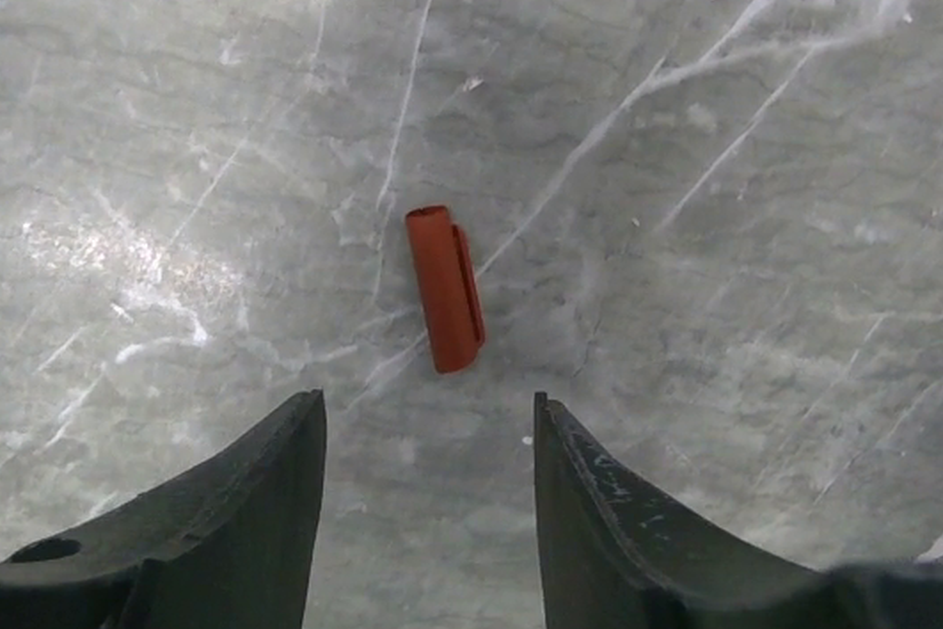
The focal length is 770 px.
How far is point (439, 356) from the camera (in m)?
0.203
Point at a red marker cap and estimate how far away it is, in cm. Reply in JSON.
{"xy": [443, 288], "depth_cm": 19.4}
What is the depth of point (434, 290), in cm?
19.4
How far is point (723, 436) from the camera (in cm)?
22.7
